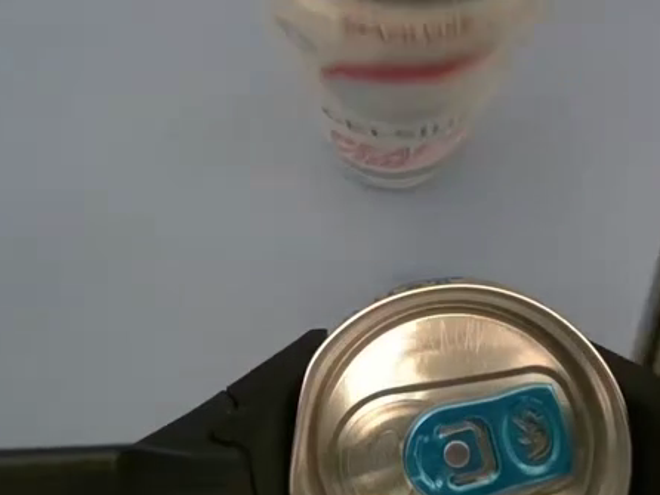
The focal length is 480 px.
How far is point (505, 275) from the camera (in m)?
0.21
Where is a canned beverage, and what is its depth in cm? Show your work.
Pixel: (462, 435)
Endpoints: (299, 406), (623, 406)
Apparent size = 623 - 299 = 324 px
True size: about 5.0 cm
Depth = focal length * true size / apparent size = 480 * 5.0 / 324 = 7.4 cm
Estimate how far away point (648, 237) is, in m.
0.22
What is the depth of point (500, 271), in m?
0.21
